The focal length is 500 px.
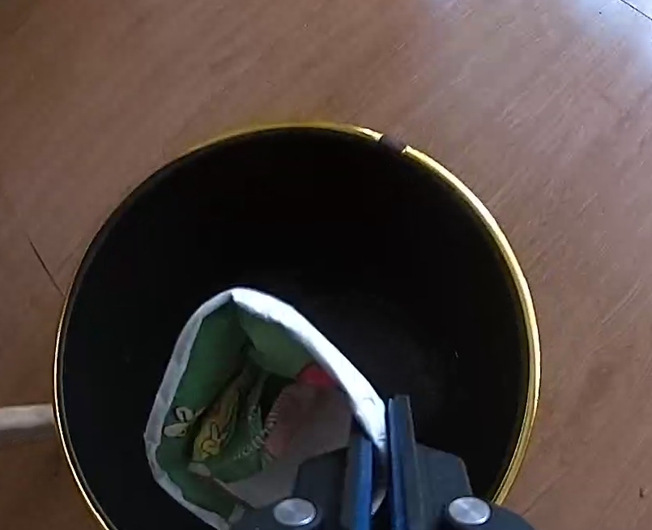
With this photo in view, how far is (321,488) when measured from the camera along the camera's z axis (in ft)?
0.281

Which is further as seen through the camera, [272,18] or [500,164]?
[272,18]

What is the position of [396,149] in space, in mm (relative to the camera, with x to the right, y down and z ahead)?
(33, -55, 230)

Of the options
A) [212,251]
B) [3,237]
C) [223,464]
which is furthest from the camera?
[3,237]

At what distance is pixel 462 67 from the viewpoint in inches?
21.11

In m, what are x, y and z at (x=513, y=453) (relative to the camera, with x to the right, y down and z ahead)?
(0.075, 0.077, 0.182)

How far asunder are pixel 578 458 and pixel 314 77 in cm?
50.6

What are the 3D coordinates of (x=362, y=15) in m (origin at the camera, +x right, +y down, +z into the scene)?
(0.040, -0.325, 0.590)

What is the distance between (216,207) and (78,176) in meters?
0.420

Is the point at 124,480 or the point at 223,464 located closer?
the point at 223,464

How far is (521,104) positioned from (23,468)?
73.7 cm

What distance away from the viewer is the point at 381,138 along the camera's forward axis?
23.3 cm

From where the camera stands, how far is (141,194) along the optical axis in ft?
0.841

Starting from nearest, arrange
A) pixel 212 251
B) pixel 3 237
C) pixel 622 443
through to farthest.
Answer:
pixel 212 251 → pixel 622 443 → pixel 3 237

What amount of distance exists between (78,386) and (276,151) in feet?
0.552

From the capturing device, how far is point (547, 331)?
16.91 inches

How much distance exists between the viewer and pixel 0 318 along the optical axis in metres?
0.570

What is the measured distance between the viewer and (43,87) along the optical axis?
0.692 m

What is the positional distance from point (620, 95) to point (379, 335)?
41.0 cm

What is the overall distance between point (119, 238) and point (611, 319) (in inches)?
16.72

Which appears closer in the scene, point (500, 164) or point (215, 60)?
point (500, 164)

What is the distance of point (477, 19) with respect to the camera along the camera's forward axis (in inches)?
21.91

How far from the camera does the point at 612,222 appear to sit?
446mm
